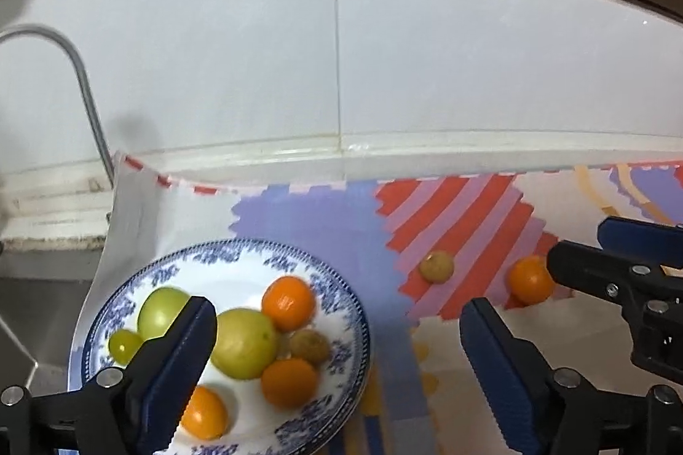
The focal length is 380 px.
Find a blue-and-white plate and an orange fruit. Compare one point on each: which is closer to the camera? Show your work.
Blue-and-white plate: at (265, 440), depth ≈ 19.1 cm
Orange fruit: at (289, 299), depth ≈ 25.6 cm
Compare the depths: 19.1 < 25.6
Answer: blue-and-white plate
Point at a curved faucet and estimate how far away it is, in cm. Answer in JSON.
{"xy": [36, 30], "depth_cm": 20.0}
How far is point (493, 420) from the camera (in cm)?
20.3
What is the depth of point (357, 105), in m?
0.396
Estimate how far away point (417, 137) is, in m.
0.422
